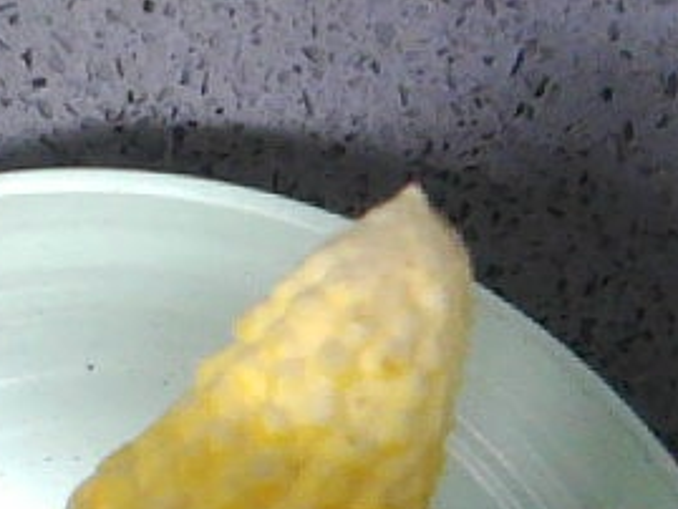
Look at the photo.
- measured distance the surface at (646, 359) to the surface at (530, 23) (inches): 2.1
- 3D distance between the surface at (127, 379) and the surface at (228, 273) (inches): 0.9
- closest to lens, the surface at (220, 502) or the surface at (646, 359): surface at (220, 502)
- camera range to the surface at (250, 109) (inches): 7.6
